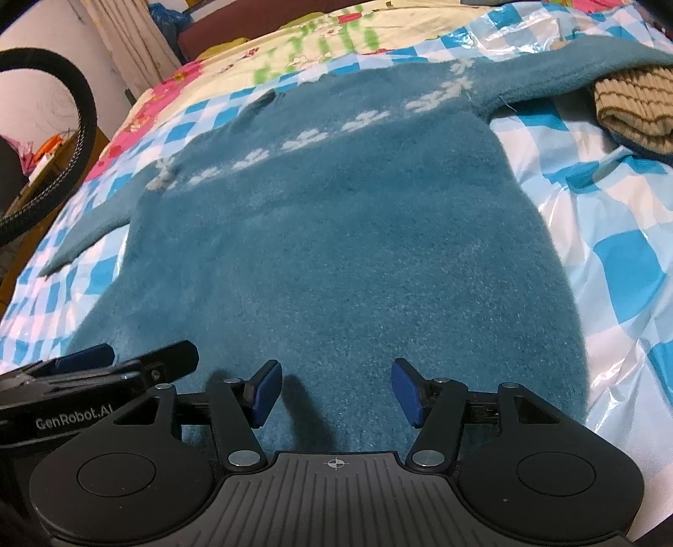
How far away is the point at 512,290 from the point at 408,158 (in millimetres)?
154

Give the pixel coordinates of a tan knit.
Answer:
(631, 110)

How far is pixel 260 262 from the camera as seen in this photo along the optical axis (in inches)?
9.07

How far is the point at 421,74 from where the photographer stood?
313 millimetres

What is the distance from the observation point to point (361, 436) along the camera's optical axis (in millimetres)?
141

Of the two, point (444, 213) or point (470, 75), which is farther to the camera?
point (470, 75)

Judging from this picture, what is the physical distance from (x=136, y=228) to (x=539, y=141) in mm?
442

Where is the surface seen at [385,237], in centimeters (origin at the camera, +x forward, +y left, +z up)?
(19.9, -3.2, 3.5)

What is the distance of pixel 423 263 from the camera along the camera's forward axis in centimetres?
17.6

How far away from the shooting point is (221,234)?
0.895ft

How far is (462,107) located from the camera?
244 millimetres

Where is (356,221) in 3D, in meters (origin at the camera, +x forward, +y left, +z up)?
(0.219, -0.014, 0.050)

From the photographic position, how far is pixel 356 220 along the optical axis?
8.70 inches

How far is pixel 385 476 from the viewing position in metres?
0.053

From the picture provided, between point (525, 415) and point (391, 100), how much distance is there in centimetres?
33.7

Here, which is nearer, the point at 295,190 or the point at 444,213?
the point at 444,213

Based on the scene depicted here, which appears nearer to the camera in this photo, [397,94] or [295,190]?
[295,190]

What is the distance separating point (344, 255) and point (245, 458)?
0.160 meters
